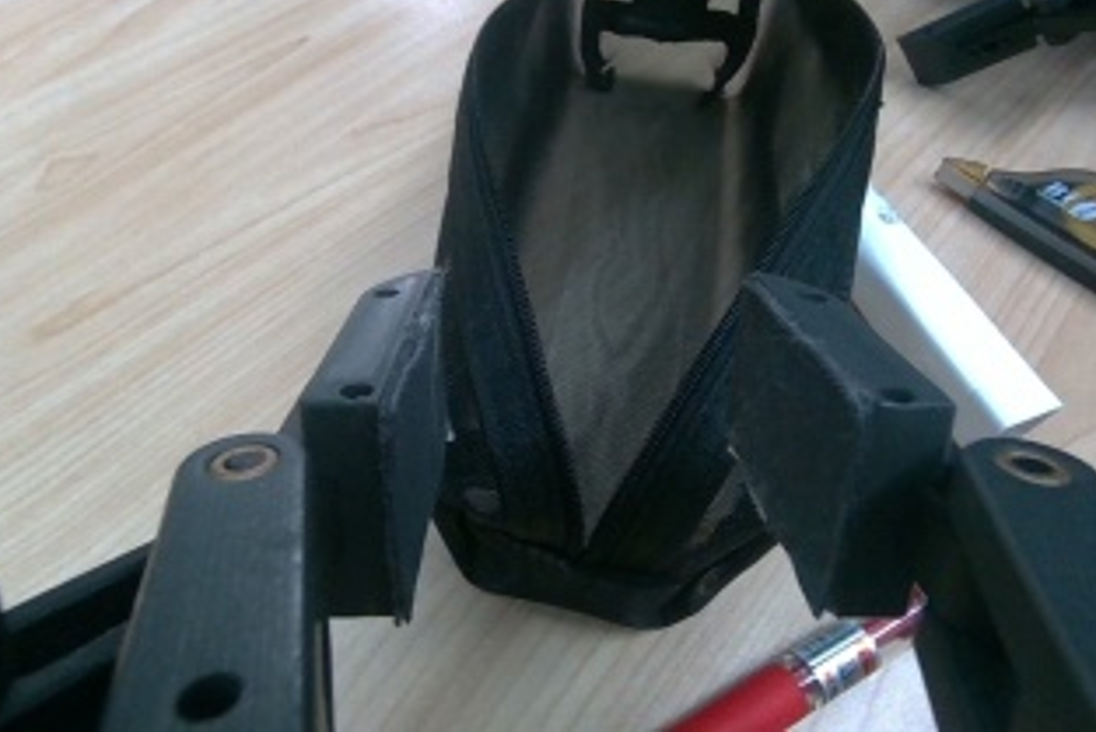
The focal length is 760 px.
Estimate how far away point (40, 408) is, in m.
0.200
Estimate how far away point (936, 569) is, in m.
0.072
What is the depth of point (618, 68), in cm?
28.6
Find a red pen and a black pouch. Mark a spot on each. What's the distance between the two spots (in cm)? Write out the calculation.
Red pen: at (838, 653), depth ~ 16.2 cm
Black pouch: at (667, 120), depth ~ 27.4 cm
Gap across the image ~ 14.3 cm
Depth gap = 27.4 - 16.2 = 11.2 cm
Total distance = sqrt(gap across the image**2 + depth gap**2) = sqrt(14.3**2 + 11.2**2) = 18.2 cm
